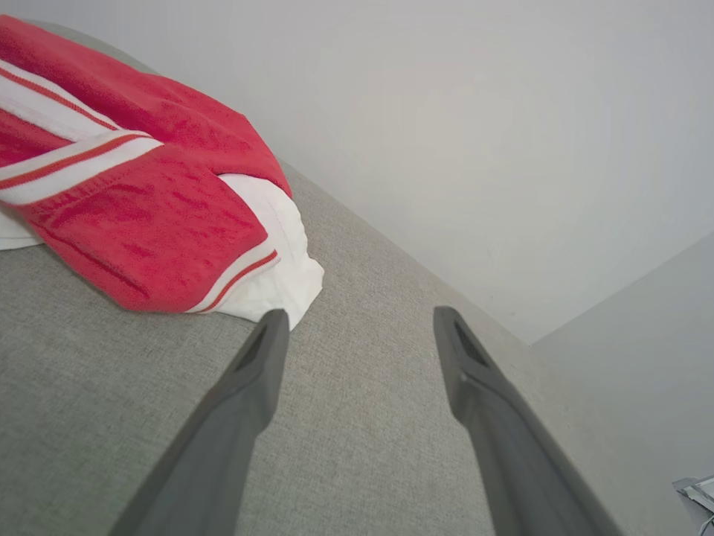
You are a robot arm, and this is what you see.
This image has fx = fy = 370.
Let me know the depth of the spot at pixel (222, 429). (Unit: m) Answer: 0.068
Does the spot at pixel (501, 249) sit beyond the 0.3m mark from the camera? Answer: Yes.
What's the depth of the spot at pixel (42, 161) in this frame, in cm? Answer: 14.7
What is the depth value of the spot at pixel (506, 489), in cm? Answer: 6.1
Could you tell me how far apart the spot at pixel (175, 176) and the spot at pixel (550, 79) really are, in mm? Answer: 515
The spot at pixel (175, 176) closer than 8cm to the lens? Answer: No.
